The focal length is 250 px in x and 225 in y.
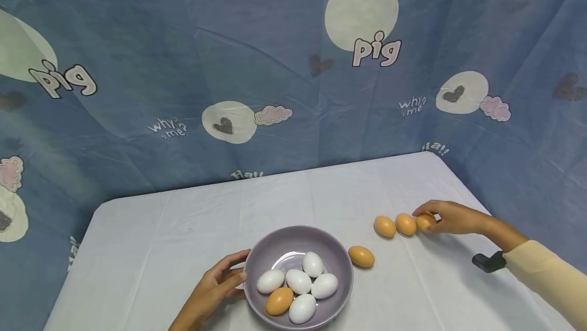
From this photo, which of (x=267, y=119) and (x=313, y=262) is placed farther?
(x=267, y=119)

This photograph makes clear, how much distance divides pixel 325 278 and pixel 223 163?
418 millimetres

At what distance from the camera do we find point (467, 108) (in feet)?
2.162

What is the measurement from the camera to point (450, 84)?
64.5 cm

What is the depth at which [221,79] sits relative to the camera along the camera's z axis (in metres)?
0.523

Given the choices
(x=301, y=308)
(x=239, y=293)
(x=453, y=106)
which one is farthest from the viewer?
(x=453, y=106)

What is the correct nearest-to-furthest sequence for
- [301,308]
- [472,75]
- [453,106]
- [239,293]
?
[301,308] < [239,293] < [472,75] < [453,106]

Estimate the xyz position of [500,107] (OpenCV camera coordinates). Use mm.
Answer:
(480, -149, 580)

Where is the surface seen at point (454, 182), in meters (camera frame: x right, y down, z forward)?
(0.446, 0.051, 0.689)

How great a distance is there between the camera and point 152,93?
0.535 m

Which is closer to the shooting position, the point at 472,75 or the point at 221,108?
the point at 221,108

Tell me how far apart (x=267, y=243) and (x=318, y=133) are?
1.139ft

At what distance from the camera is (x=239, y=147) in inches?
26.34

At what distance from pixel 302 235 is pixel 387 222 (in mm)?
217

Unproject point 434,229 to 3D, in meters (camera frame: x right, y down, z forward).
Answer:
(0.295, 0.148, 0.521)

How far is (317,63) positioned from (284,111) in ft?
0.462

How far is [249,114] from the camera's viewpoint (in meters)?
0.596

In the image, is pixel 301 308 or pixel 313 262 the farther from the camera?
pixel 313 262

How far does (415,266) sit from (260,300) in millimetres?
337

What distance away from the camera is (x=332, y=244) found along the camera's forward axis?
49.7 centimetres

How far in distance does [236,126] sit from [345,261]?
1.341 feet

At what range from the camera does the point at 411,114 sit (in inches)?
26.22

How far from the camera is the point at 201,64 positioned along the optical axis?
0.485 metres
